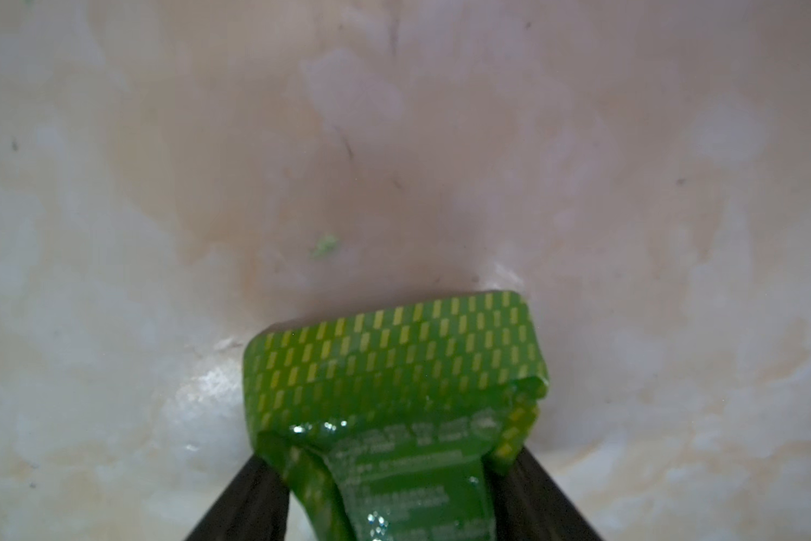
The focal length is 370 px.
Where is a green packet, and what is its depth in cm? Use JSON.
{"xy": [391, 399], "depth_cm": 7.2}
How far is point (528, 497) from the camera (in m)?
0.071
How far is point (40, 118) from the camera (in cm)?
7.5
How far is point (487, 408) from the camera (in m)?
0.072
